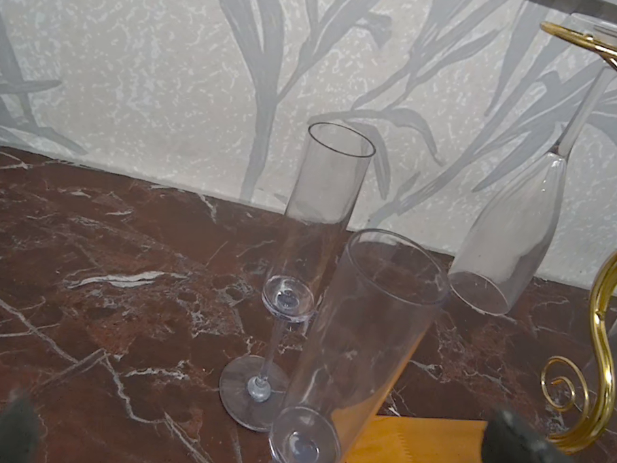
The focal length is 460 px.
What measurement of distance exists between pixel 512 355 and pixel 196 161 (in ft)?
1.561

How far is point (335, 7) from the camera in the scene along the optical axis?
565mm

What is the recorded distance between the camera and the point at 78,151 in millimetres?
630

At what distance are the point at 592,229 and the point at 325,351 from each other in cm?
73.2

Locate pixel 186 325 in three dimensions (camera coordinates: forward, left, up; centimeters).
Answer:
(46.0, 12.5, -8.6)

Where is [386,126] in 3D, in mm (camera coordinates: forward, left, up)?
(665, -108, 144)

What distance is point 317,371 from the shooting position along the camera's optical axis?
0.238 meters

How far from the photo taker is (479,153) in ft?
2.321

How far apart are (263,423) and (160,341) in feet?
0.387

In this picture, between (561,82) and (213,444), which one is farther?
(561,82)

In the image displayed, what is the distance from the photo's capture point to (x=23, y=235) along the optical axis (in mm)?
469

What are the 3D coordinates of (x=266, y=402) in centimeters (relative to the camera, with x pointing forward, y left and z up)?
(42.6, 4.1, -14.0)

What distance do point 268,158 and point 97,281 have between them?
0.304 meters

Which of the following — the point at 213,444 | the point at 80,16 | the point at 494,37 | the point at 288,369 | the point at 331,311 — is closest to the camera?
the point at 331,311

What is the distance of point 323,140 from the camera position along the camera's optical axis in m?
0.309

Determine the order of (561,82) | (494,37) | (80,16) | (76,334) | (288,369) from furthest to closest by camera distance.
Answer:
(561,82), (494,37), (80,16), (288,369), (76,334)

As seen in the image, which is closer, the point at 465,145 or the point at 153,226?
the point at 153,226

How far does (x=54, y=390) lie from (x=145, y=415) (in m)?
0.076

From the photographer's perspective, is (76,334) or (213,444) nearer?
(213,444)

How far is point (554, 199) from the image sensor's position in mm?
361

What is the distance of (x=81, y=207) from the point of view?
0.536m

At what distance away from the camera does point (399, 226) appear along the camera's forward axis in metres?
0.761

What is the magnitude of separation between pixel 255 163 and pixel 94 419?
15.74 inches
